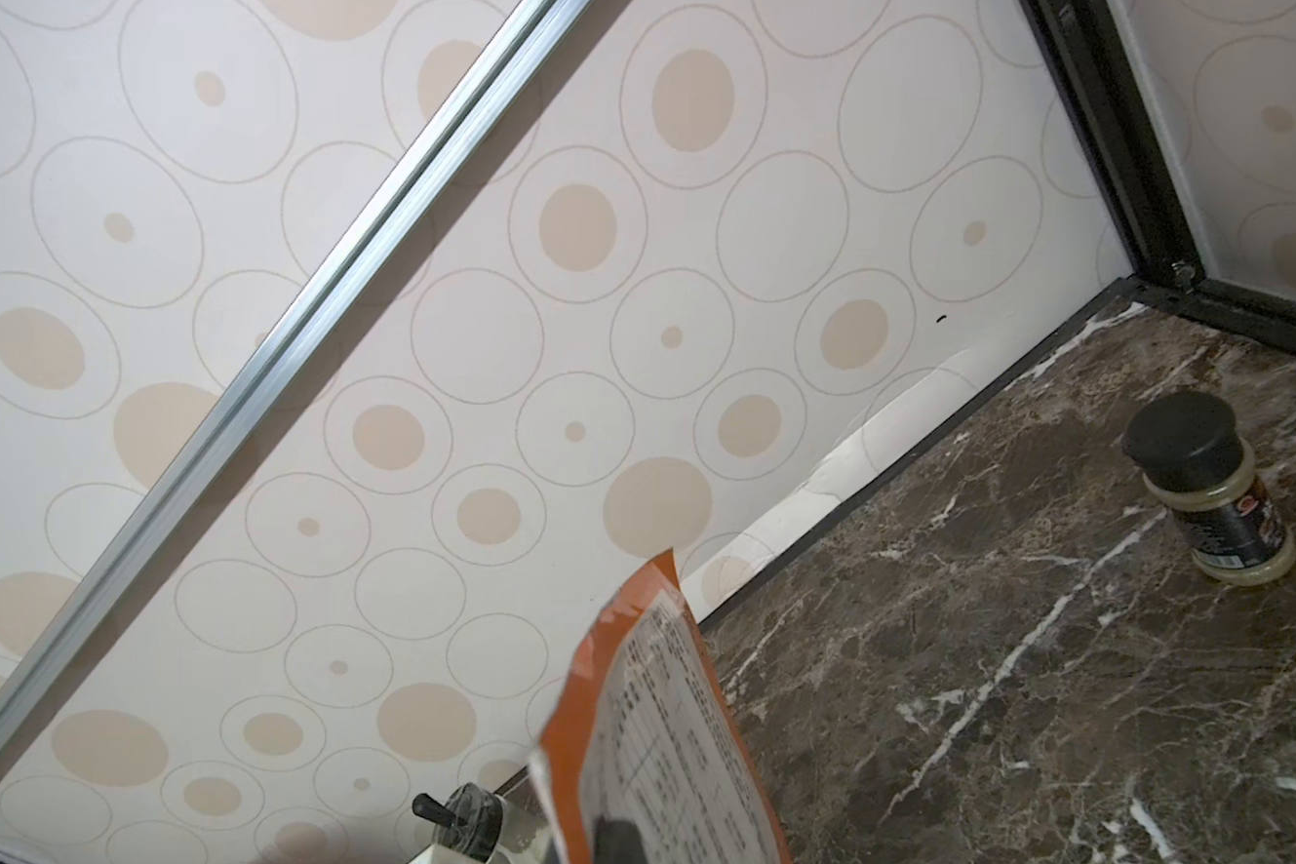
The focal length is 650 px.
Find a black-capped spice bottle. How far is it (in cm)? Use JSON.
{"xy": [1186, 444], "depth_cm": 29.9}
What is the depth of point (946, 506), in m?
0.505
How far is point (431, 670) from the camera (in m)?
0.679
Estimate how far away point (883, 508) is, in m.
0.547
